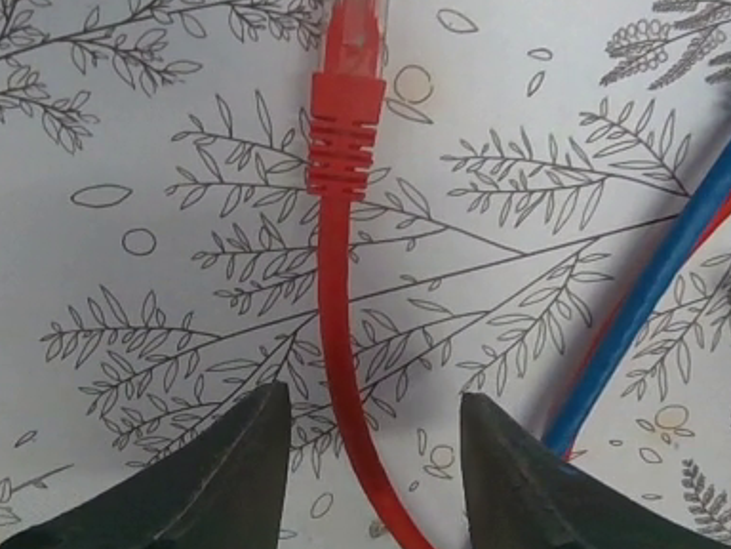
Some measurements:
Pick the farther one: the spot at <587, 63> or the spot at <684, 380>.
the spot at <684, 380>
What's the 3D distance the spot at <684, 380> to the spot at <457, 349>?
0.056 m
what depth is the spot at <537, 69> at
0.149 m
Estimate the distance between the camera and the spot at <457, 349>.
0.164 m
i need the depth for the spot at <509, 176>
0.154 m
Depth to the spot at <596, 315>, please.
0.166 m
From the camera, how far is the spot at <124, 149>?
0.145 m
